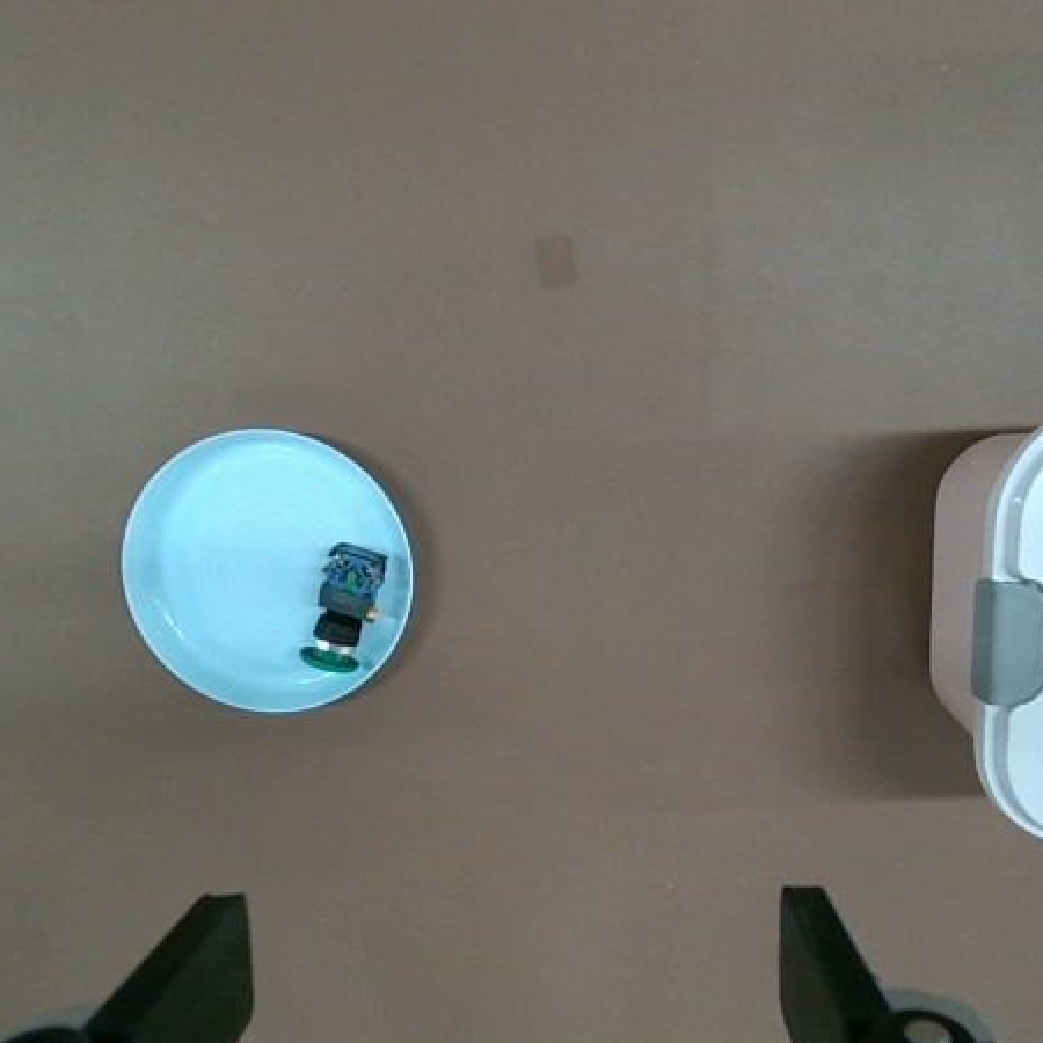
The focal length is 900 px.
Width across the light blue plate, please. (in m) Tell me briefly.
Answer: Maybe 0.183 meters.
I'd like the distance from the camera to the light blue plate. (in m) Tell me briefly.
Answer: Depth: 0.581 meters.
